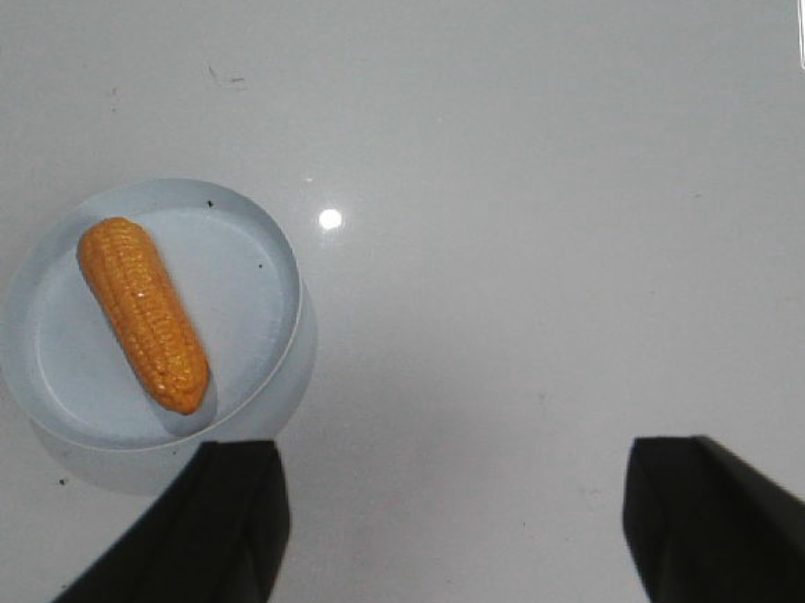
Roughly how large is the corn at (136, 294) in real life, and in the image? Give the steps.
True size ≈ 13.0 cm
Endpoints: (100, 222), (194, 410)
Apparent size = √((194 − 100)² + (410 − 222)²) = 210 px
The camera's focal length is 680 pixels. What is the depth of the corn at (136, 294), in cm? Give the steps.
Distance from the camera = focal length × true size / apparent size = 680 × 13.0 / 210 = 42.1 cm
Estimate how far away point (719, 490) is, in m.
0.09
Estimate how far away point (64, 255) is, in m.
0.45
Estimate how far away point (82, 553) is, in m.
0.39
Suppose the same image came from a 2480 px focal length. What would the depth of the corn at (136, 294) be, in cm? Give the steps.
Distance from the camera = focal length × true size / apparent size = 2480 × 13.0 / 210 = 153.5 cm
